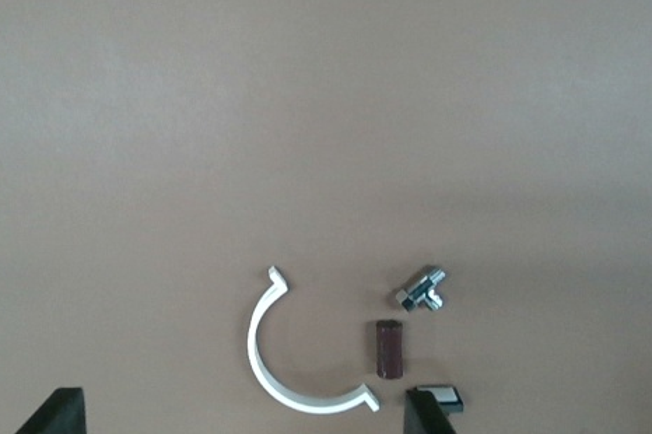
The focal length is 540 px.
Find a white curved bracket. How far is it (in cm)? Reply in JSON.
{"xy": [309, 405], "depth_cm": 62.1}
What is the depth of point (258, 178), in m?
0.604
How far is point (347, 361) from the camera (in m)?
0.628
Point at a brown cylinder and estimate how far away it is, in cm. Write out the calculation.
Pixel: (388, 328)
Endpoints: (389, 321), (389, 378)
Apparent span = 378 - 321 = 57 px
True span ~ 6.5 cm
Depth = focal length * true span / apparent span = 540 * 6.5 / 57 = 61.6 cm
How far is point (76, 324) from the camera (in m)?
0.634
